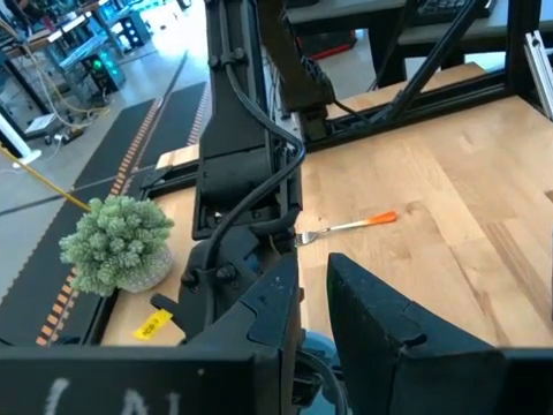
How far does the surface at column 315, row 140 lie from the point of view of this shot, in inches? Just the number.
28.0
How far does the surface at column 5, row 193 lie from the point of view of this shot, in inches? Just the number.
126.2
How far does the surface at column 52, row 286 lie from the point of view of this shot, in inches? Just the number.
79.6
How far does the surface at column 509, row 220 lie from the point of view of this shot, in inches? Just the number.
18.1
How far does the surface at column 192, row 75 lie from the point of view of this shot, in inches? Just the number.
157.0
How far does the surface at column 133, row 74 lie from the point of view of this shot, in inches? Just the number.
186.3
